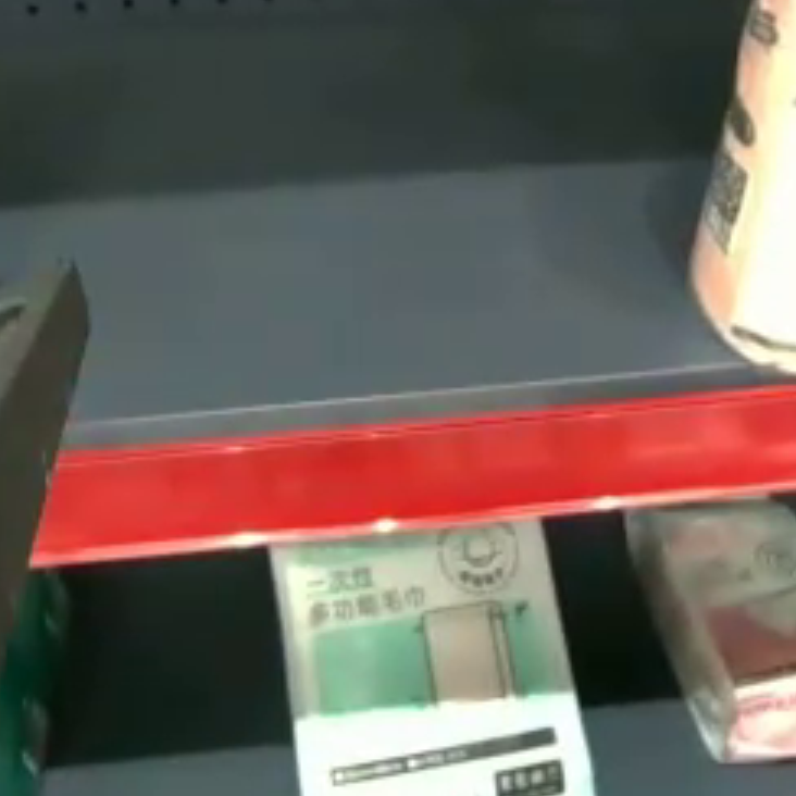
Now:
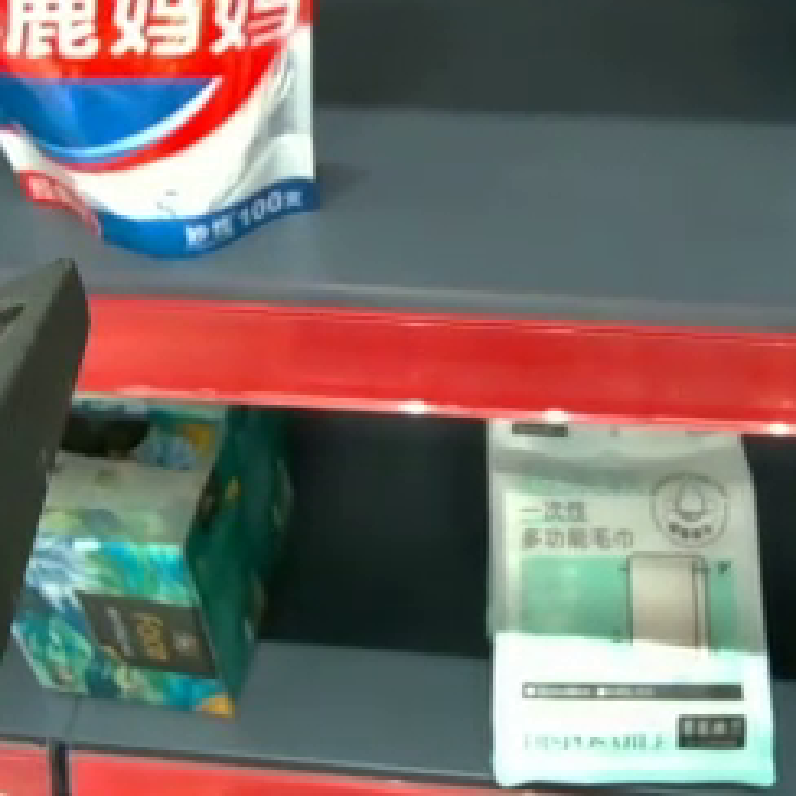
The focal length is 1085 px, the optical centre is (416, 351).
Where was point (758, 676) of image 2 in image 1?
[569, 715]
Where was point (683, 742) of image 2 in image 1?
out of view
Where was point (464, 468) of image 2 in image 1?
hidden
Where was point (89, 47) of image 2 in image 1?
out of view
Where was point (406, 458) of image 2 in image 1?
hidden
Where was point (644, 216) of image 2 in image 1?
[345, 296]
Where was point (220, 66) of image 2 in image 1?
out of view
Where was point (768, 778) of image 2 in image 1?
out of view
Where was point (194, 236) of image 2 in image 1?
out of view
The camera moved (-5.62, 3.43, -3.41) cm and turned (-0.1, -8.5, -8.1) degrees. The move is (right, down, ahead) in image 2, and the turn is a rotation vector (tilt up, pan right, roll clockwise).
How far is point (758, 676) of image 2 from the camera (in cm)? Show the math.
Match in image 1: (569, 715)
Lens distortion: small
Corrected for the turn = (569, 715) rotated by (0.1, 8.5, 8.1) degrees = (682, 753)
Disparity in y = 753 − 676 = 77 px
Pixels from centre = 753 − 351 = 402 px
Depth = (focal length × move down − pixels from centre × move ahead) ÷ disparity = (1085 × 3.43 − 402 × (-3.41)) ÷ 77 = (3721.55 − (-1370.82)) ÷ 77 = 5092.37 ÷ 77 = 66.1 cm
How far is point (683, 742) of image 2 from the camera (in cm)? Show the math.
Match in image 1: out of view, so can't triangulate
Depth ≈ 64.4 cm
